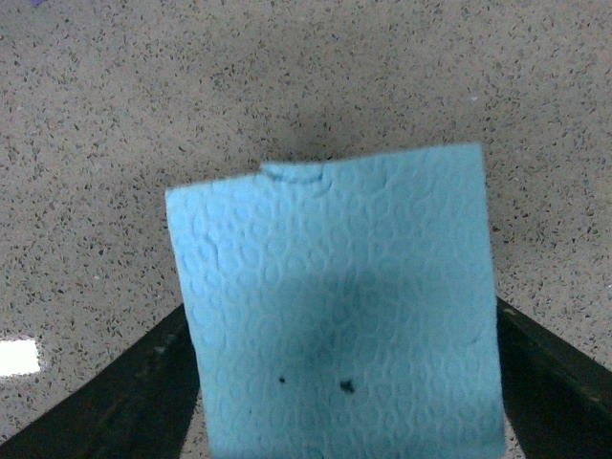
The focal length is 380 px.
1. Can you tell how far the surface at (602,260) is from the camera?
19.6 centimeters
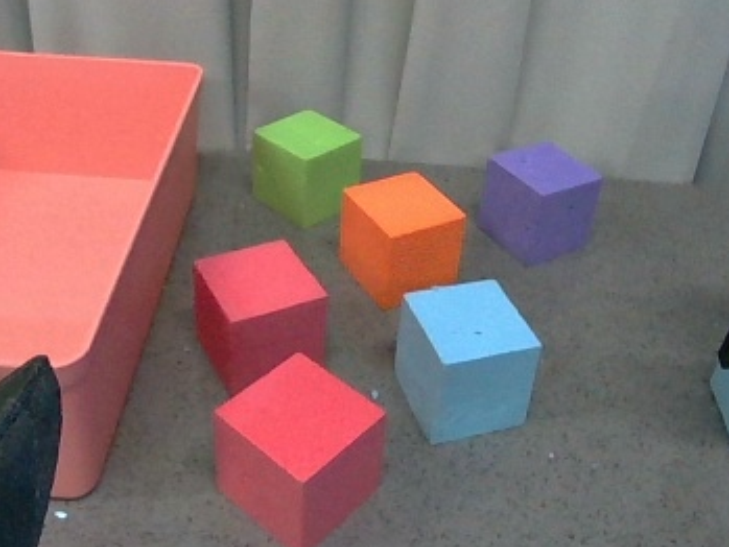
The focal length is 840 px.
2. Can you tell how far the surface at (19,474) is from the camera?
8.6 centimeters
